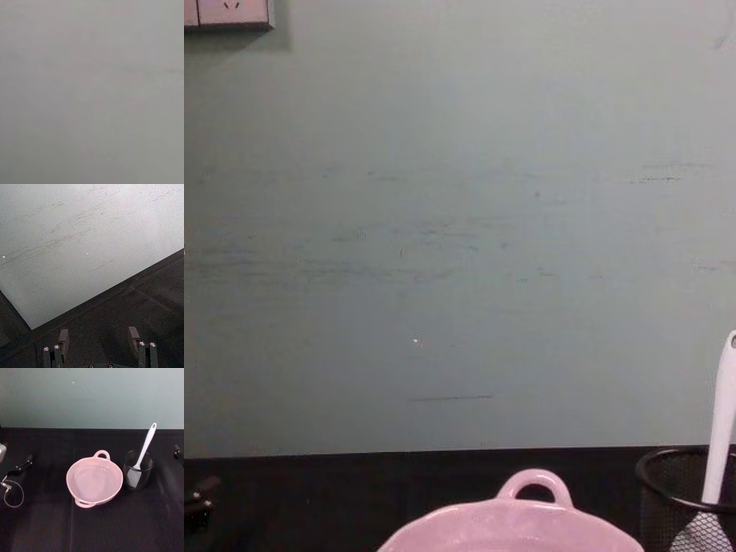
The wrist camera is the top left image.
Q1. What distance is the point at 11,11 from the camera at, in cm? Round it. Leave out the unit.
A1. 67

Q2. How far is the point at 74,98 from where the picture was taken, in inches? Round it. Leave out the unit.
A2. 28

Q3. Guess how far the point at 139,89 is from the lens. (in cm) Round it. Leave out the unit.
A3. 70

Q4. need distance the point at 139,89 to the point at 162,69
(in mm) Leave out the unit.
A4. 58

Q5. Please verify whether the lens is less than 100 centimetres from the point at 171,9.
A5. yes

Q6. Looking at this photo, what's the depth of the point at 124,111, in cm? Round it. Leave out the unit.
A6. 72

